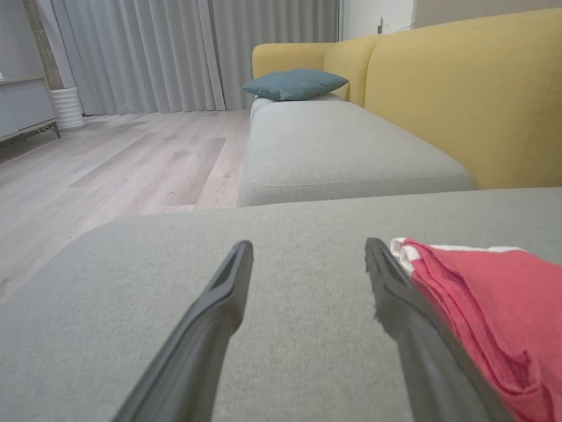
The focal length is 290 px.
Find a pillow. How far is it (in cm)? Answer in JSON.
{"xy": [300, 84], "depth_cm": 160.0}
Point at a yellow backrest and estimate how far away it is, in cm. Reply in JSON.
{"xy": [521, 88], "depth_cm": 57.9}
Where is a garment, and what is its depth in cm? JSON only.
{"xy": [558, 353], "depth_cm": 15.4}
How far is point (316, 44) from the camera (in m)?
2.609
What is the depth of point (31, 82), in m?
2.123
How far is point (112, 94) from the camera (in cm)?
328.4
